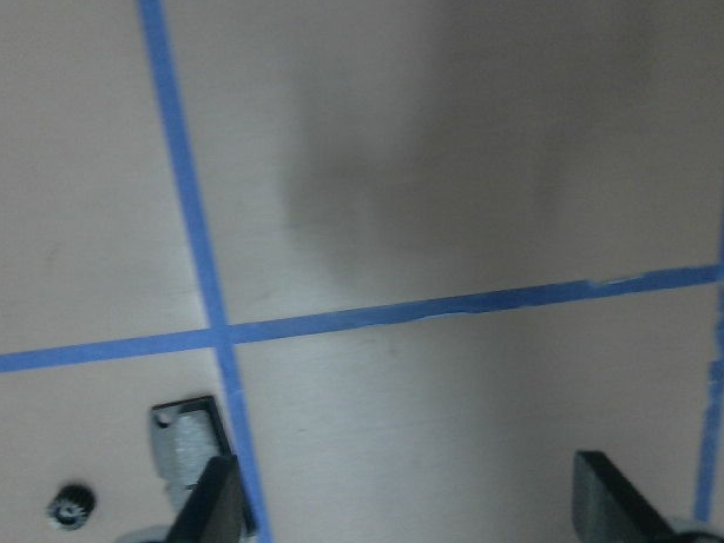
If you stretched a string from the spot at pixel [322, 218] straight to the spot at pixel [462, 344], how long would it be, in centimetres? Roughly 9.2 centimetres.
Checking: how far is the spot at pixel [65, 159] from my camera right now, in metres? Roughly 0.239 metres.
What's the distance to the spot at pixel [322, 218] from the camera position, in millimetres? Somewhere near 247 millimetres.
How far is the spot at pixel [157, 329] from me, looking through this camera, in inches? Close to 10.5 inches.
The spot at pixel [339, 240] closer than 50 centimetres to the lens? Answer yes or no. Yes.
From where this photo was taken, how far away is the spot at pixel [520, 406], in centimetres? About 27.9 centimetres.
